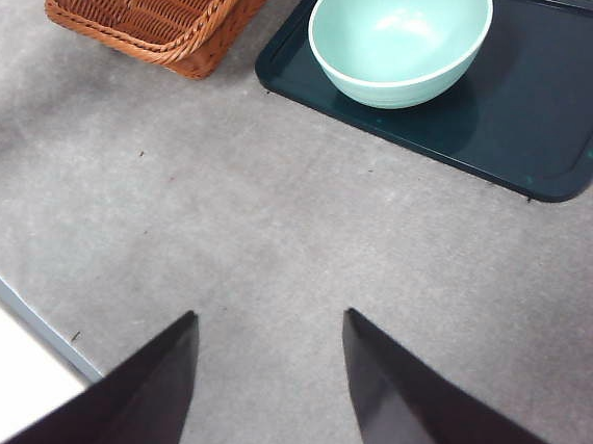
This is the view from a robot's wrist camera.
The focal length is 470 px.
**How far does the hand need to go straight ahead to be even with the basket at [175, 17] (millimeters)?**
392 mm

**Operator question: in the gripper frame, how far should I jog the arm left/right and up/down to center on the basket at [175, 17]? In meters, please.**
0.091 m to the left and 0.084 m up

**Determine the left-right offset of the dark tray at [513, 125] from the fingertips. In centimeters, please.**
16.7 cm to the right

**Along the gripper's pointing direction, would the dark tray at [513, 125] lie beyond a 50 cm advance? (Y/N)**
N

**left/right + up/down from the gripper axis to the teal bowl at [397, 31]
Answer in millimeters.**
102 mm to the right and 71 mm up

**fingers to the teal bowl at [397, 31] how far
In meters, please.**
0.318 m

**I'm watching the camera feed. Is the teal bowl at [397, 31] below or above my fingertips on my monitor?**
above

